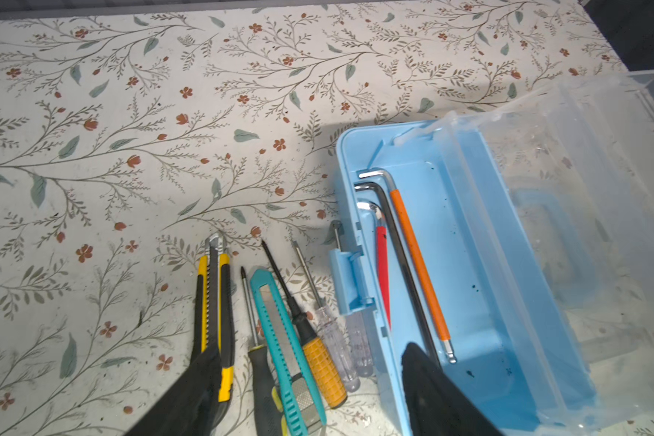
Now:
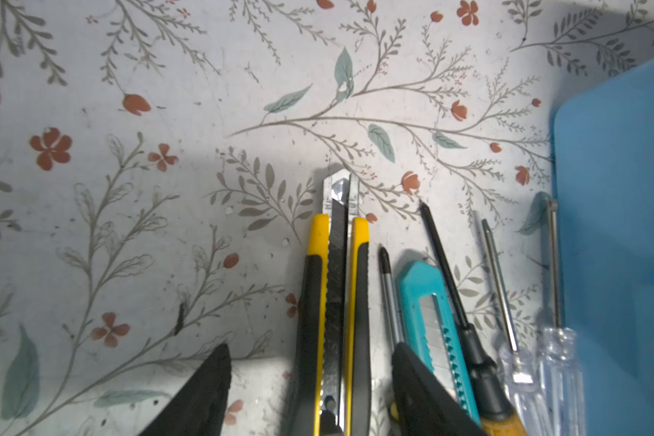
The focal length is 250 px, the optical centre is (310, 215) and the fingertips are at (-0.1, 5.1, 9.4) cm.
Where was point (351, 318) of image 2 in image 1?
[219, 303]
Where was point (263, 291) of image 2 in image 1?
[180, 299]
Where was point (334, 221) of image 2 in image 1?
[211, 258]
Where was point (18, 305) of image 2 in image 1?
[68, 324]
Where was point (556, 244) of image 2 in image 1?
[339, 246]
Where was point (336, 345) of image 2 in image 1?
[212, 317]
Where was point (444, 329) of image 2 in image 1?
[274, 300]
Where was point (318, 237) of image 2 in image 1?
[201, 266]
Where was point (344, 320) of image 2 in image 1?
[215, 304]
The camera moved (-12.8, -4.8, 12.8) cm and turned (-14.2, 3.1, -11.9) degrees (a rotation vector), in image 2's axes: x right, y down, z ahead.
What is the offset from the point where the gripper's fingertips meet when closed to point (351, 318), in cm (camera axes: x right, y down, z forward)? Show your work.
Match in image 1: (219, 303)
Lens distortion: small
Without the rotation = (219, 303) rotated by (14.2, -3.1, 11.9) degrees = (198, 218)
Parallax in x = 198 - 351 = -153 px
Pixels from centre = 198 - 310 = -112 px
Depth = (focal length * move right - pixels from centre * move ahead) / parallax = (250 * (-12.8) - (-112) * 12.8) / (-153) = (-3200 - (-1433.6)) / (-153) = -1766.4 / (-153) = 11.5 cm
Right of the camera ≈ 1.9 cm
Down from the camera ≈ 4.5 cm
From the fingertips = (right, down, depth) - fingertips = (1.9, 4.5, 11.5) - (-0.1, 5.1, 9.4) = (2.0, -0.6, 2.1) cm
Between the fingers? no
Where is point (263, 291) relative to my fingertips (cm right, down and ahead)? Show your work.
Match in image 1: (180, 299)
Lens distortion: small
Without the rotation = (180, 299) rotated by (14.2, -3.1, 11.9) degrees = (159, 207)
Parallax in x = 159 - 263 = -104 px
Pixels from centre = 159 - 310 = -151 px
Depth = (focal length * move right - pixels from centre * move ahead) / parallax = (250 * (-12.8) - (-151) * 12.8) / (-104) = (-3200 - (-1932.8)) / (-104) = -1267.2 / (-104) = 12.2 cm
Right of the camera ≈ -2.3 cm
Down from the camera ≈ 3.5 cm
From the fingertips = (right, down, depth) - fingertips = (-2.3, 3.5, 12.2) - (-0.1, 5.1, 9.4) = (-2.2, -1.6, 2.8) cm
Between the fingers? no
